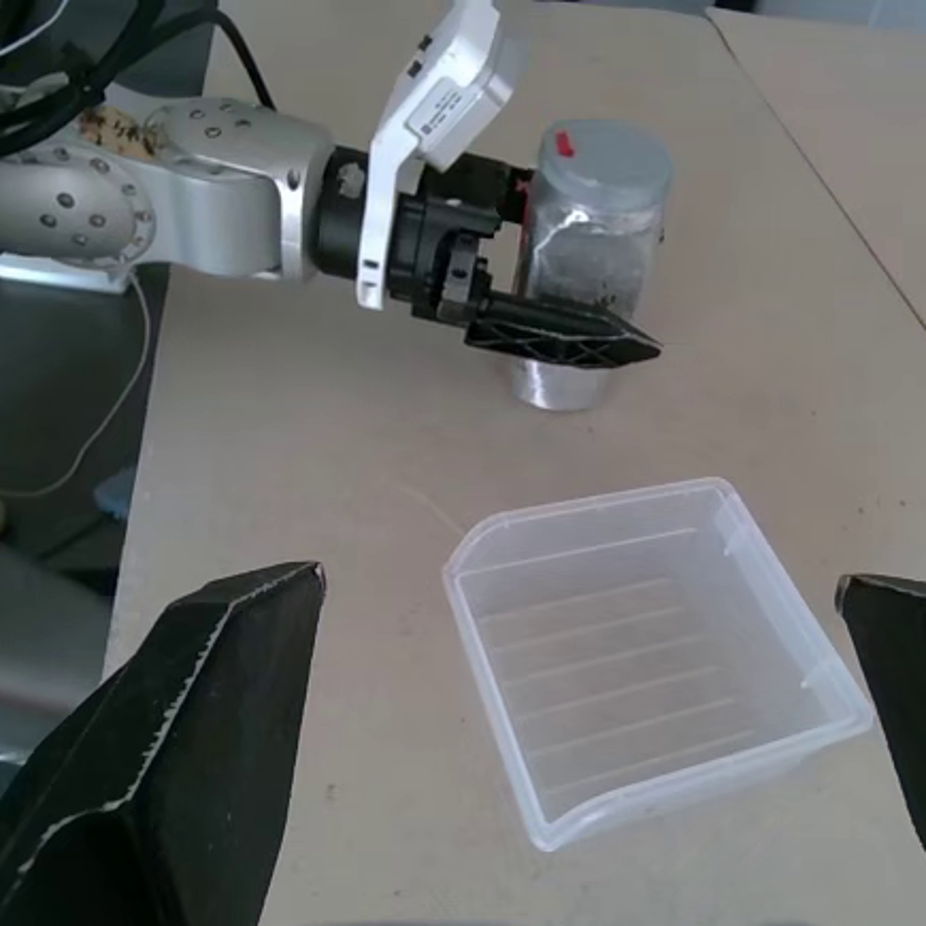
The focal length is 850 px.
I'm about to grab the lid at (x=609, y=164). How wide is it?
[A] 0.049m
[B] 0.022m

[A] 0.049m

